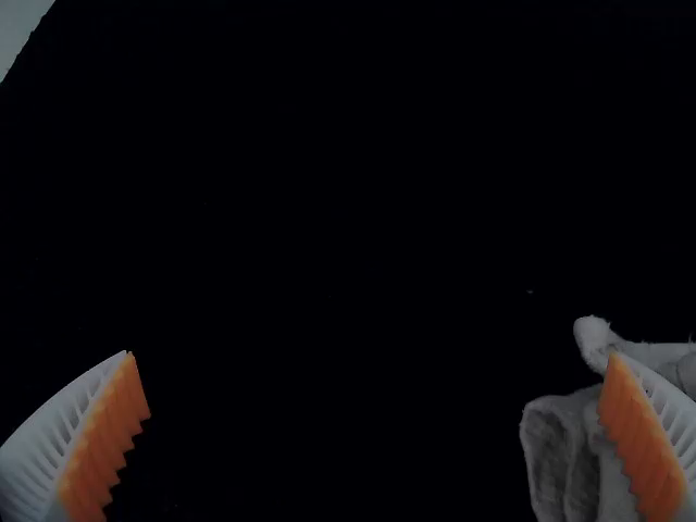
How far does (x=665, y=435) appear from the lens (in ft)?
0.31

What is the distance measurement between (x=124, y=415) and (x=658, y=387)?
10.7 cm

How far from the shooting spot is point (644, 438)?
0.10 meters

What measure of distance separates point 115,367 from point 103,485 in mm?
25

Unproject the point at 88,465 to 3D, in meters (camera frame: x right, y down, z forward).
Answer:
(-0.052, 0.035, 0.090)

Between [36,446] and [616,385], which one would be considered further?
[616,385]

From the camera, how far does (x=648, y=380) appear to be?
0.11m

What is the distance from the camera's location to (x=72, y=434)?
9.1 centimetres

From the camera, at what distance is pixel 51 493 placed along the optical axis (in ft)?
0.26

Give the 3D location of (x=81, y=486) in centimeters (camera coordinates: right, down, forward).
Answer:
(-5.2, 3.8, 8.6)

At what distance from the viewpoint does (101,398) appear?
0.10 metres

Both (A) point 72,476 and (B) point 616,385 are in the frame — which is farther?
(B) point 616,385

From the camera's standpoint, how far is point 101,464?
0.315 feet

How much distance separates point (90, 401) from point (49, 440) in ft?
0.04

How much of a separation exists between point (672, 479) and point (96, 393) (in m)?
0.11

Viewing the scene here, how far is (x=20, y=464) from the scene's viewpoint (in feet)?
0.26

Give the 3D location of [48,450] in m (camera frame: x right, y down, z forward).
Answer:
(-0.059, 0.032, 0.086)

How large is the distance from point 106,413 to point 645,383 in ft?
0.34

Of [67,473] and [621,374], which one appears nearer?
[67,473]

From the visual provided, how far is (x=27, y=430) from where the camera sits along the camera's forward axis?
0.284ft

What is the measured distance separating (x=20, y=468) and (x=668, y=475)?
0.373 ft
